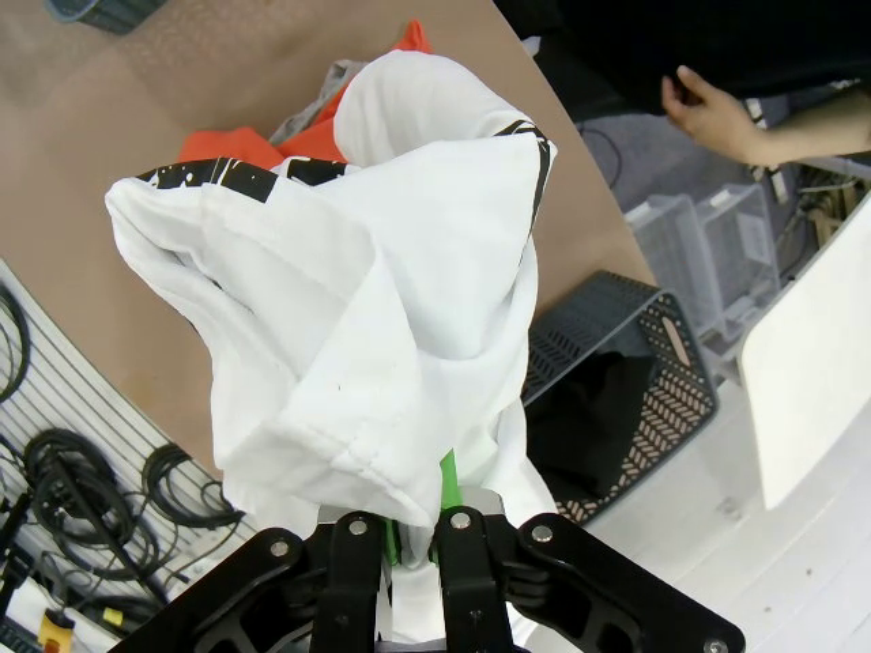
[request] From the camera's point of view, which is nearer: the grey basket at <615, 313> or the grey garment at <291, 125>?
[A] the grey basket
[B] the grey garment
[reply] [B] the grey garment
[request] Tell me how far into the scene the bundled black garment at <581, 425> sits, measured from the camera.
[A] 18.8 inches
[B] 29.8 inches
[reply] [A] 18.8 inches
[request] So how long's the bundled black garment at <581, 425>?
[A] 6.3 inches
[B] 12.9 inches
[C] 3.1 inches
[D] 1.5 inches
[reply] [A] 6.3 inches
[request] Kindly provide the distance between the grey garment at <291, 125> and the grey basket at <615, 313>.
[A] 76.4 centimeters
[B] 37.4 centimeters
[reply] [B] 37.4 centimeters
